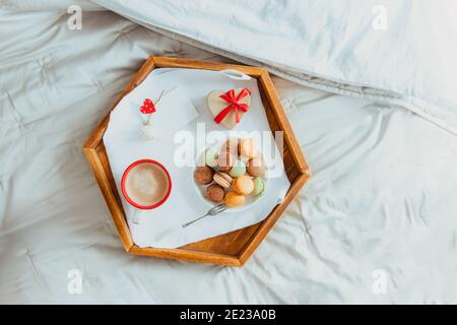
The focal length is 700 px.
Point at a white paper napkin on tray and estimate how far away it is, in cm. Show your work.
Pixel: (169, 145)
Edges: (167, 70), (197, 239)
Apparent size = √((197 − 167)² + (239 − 70)²) = 172 px
Real size ≈ 32.1 cm
Distance = focal length × real size ÷ apparent size = 700 × 32.1 ÷ 172 = 130.6 cm
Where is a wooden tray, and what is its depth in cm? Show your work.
Pixel: (225, 242)
Edges: (106, 197), (301, 150)
Apparent size = √((301 − 106)² + (197 − 150)²) = 201 px
Real size ≈ 37.5 cm
Distance = focal length × real size ÷ apparent size = 700 × 37.5 ÷ 201 = 130.6 cm
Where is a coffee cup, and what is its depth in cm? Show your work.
Pixel: (146, 184)
Edges: (123, 174), (169, 194)
Apparent size = √((169 − 123)² + (194 − 174)²) = 50 px
Real size ≈ 9.2 cm
Distance = focal length × real size ÷ apparent size = 700 × 9.2 ÷ 50 = 128.8 cm
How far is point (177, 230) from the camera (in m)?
1.309
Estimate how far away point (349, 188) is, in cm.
133.4
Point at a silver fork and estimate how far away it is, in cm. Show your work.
Pixel: (209, 212)
Edges: (182, 226), (225, 205)
Apparent size = √((225 − 182)² + (226 − 205)²) = 48 px
Real size ≈ 9.0 cm
Distance = focal length × real size ÷ apparent size = 700 × 9.0 ÷ 48 = 131.2 cm
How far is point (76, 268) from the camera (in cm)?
130.5
